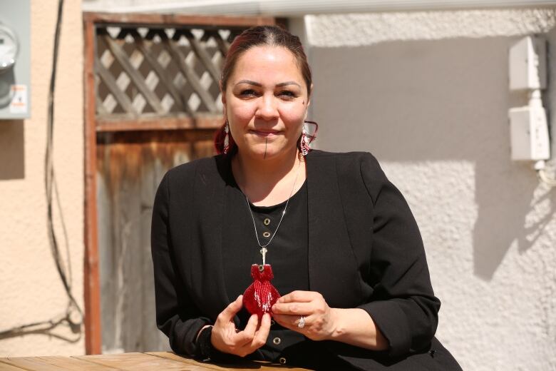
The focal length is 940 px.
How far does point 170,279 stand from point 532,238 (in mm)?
2303

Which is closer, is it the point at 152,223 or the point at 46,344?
the point at 152,223

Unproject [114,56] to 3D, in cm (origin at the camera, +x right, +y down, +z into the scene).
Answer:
(-91, -72, 520)

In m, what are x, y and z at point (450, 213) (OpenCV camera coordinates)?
(0.88, 0.14, 4.80)

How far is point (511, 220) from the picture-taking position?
4.52 meters

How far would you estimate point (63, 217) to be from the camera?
16.4 feet

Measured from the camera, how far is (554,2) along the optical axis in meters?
4.24

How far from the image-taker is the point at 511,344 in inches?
179

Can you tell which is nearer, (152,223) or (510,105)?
(152,223)

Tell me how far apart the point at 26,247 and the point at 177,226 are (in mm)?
2397

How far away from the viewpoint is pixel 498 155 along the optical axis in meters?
4.59

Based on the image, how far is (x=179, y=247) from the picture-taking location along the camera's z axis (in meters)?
2.65

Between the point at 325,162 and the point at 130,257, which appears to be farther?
the point at 130,257

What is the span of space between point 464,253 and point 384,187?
7.40 ft

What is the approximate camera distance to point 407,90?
5.00 meters

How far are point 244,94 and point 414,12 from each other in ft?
8.23

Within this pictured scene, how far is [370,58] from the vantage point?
5.16 meters

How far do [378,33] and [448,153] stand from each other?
790 mm

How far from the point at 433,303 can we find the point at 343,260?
0.27 m

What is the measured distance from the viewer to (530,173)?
4.43 meters

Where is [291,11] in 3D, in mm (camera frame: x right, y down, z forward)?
(77, -971, 5211)
